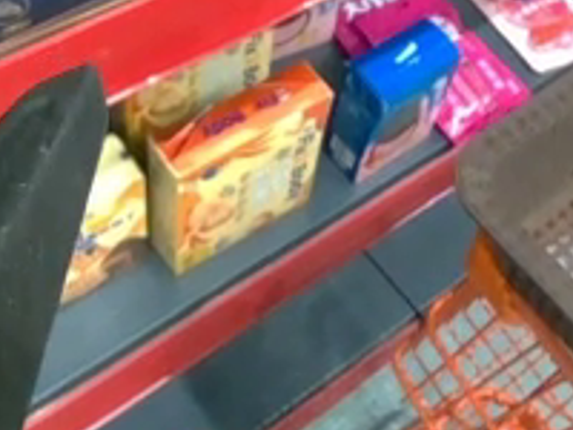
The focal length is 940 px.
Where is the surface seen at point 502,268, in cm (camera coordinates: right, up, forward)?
(12.3, -3.0, 53.2)

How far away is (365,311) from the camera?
1298mm

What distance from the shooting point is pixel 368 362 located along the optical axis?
1274 millimetres

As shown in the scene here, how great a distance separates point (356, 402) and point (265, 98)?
0.70 metres

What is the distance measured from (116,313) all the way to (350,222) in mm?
228

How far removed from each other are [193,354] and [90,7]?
0.49 metres

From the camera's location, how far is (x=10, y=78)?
404 millimetres

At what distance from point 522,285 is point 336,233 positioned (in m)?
0.39

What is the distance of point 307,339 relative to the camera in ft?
4.17

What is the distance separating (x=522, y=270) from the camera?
1.502 ft

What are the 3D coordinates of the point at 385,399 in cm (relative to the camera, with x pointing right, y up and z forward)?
(13.8, -25.6, 133.4)

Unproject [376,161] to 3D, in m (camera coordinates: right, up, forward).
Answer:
(0.084, 0.051, 0.878)

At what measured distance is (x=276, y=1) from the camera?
471 millimetres

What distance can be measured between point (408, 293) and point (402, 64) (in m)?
0.57

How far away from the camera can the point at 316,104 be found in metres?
0.72

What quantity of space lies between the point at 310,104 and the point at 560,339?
0.29 meters

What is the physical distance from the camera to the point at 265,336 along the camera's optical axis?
1.26 m

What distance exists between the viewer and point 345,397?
1.32m
